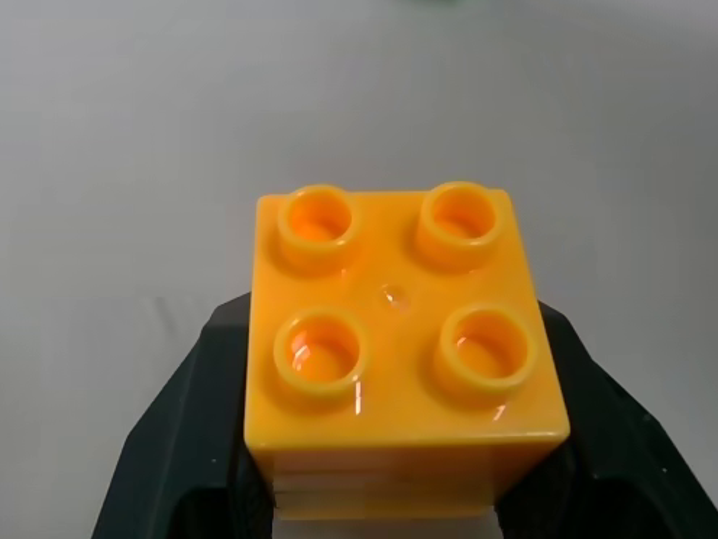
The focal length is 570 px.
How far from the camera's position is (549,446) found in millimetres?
63

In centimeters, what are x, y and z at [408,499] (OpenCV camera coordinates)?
(0.6, 3.0, 7.5)

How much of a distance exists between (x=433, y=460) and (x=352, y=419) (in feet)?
0.036

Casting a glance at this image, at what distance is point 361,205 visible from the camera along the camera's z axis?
3.13 inches

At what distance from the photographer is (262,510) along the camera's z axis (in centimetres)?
6.8

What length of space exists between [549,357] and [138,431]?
0.048m

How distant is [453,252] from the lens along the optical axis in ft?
0.235

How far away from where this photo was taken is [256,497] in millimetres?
65

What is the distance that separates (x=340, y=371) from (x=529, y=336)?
0.021m

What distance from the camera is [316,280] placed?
72 mm

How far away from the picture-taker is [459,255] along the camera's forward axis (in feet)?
0.235

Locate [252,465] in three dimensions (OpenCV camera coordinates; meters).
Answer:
(-0.012, 0.022, 0.062)

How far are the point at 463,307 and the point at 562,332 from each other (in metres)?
0.022

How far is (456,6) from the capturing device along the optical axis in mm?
197

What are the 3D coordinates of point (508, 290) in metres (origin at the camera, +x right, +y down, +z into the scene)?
(0.018, 0.003, 0.072)

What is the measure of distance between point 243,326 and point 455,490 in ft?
0.114

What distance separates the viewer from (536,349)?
6.4 centimetres

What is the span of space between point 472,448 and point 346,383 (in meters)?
0.015
